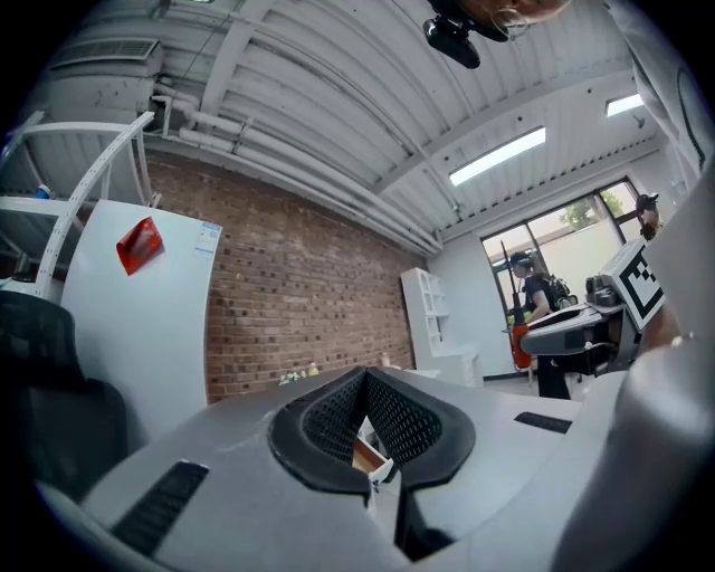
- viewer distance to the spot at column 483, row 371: 218 centimetres
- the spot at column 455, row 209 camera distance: 194 centimetres
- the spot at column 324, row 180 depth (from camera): 149 centimetres
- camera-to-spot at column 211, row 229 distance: 46 centimetres
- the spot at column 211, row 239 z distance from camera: 45 centimetres
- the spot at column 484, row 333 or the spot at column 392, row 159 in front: The spot at column 392, row 159
